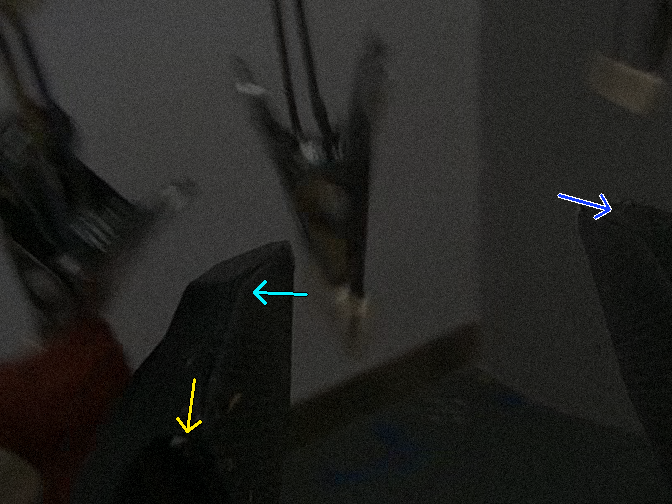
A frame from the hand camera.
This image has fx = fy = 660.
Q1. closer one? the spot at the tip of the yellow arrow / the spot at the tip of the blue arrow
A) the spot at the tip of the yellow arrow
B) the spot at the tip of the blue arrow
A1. A

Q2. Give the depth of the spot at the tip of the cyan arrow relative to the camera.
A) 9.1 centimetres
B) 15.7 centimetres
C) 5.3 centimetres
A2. A

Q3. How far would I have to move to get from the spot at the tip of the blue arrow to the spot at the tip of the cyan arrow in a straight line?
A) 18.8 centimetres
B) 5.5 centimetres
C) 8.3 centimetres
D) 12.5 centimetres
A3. B

